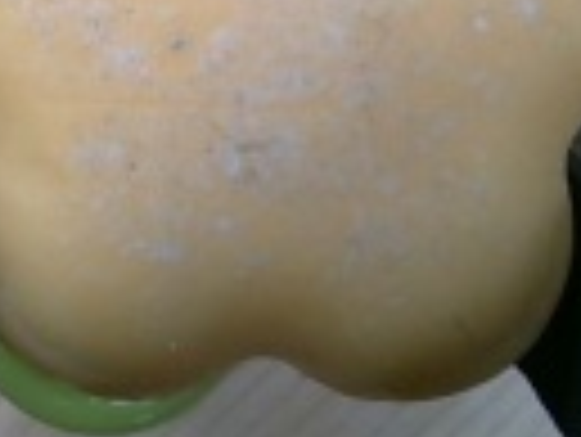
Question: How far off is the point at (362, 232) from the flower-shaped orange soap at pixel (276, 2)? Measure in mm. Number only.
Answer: 18

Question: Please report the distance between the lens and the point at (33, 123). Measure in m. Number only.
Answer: 0.071

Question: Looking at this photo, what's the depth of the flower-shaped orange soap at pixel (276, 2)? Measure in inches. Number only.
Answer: 2.8

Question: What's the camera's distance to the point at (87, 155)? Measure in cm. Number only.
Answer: 7.1

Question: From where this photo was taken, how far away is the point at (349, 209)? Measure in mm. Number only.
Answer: 75

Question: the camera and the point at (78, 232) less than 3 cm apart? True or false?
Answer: False.

